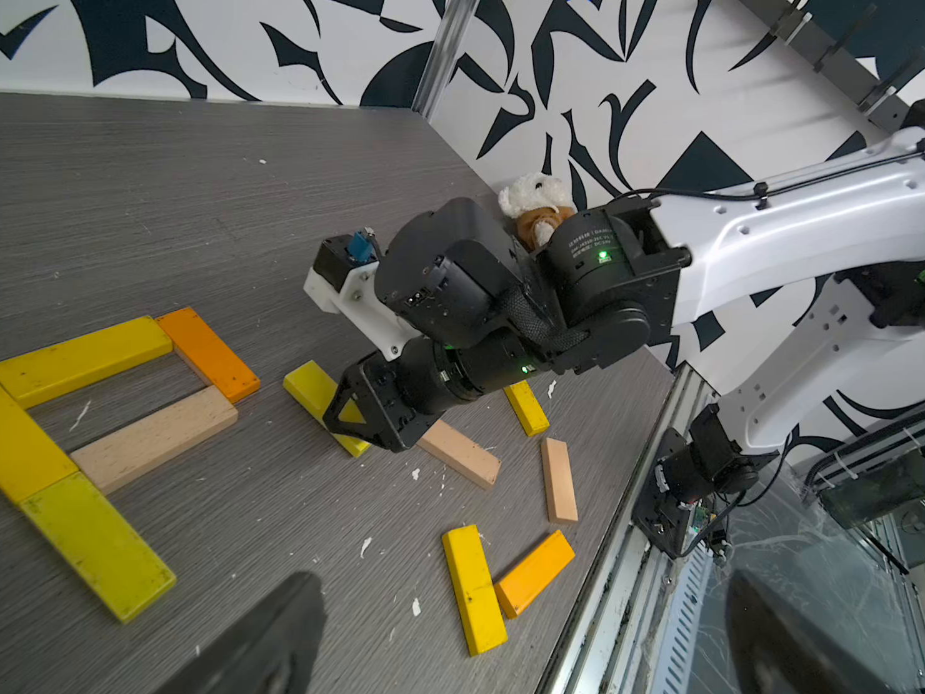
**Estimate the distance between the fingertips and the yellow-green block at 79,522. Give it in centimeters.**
30

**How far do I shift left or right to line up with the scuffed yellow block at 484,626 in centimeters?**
left by 2

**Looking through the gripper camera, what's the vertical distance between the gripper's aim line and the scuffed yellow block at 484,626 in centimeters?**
down by 24

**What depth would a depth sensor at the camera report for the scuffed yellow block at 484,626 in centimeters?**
34

